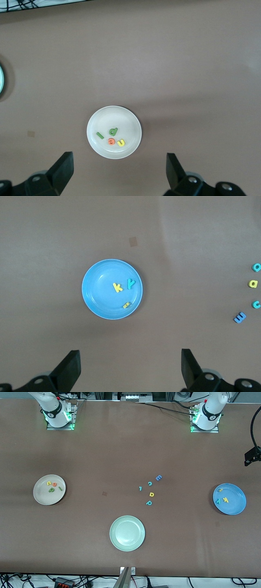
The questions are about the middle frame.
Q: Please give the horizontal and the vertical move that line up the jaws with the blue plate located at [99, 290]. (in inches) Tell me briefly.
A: Translate 5.3 inches left and 0.7 inches up.
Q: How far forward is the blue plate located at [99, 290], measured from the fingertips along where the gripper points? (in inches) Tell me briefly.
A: It's 16.2 inches.
